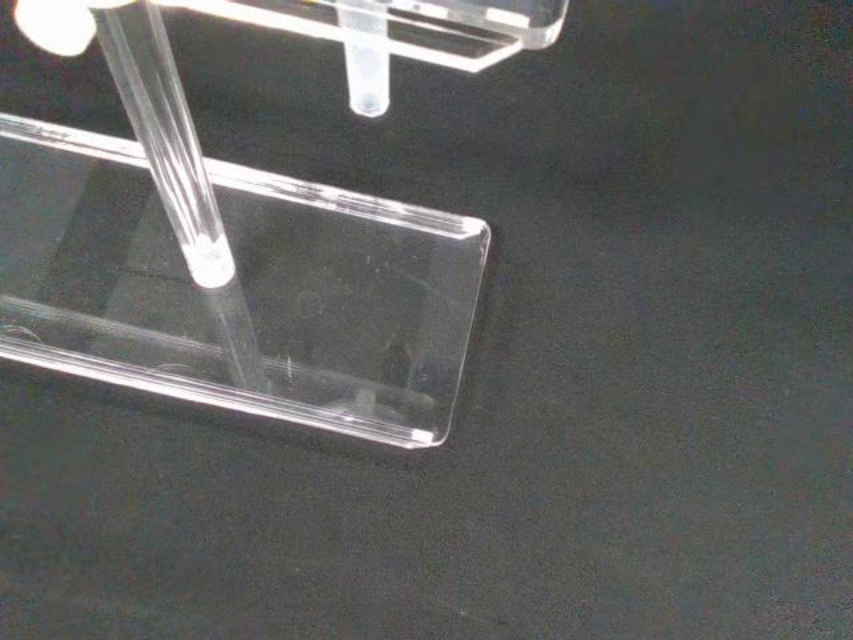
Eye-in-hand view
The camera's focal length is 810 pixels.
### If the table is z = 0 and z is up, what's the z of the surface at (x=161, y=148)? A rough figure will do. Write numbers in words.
Eighty-six millimetres.

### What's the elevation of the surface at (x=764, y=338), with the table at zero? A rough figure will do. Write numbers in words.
Zero millimetres.

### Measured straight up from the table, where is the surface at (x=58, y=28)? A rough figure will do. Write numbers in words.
One hundred fifty-two millimetres.

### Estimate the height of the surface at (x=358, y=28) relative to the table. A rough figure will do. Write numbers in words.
One hundred seventy-five millimetres.

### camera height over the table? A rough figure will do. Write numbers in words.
Two hundred seventy-five millimetres.

